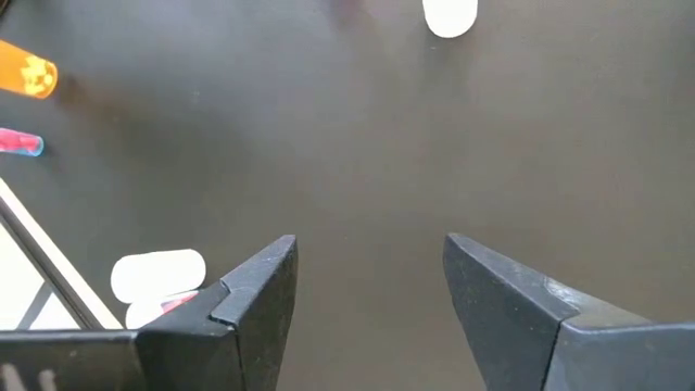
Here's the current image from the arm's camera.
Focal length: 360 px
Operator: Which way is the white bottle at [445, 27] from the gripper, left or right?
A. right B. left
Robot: A.
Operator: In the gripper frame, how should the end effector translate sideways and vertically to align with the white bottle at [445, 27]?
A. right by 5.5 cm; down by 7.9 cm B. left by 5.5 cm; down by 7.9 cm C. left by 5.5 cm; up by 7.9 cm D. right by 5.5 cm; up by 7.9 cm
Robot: D.
